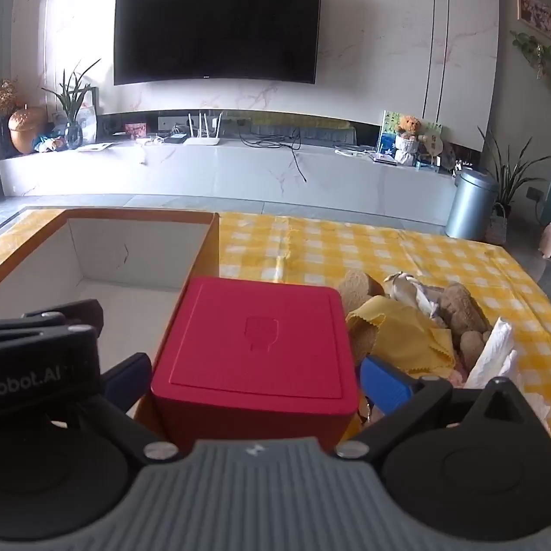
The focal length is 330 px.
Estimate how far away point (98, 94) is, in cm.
173.2
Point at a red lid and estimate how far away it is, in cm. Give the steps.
Location: (251, 346)
Edge pixels: (167, 338), (351, 353)
Apparent size = √((351 − 167)² + (353 − 338)²) = 185 px
Physical size ≈ 11.8 cm
Distance = focal length × physical size / apparent size = 330 × 11.8 / 185 = 21.0 cm
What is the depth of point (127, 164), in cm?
174.9
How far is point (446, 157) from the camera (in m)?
1.667
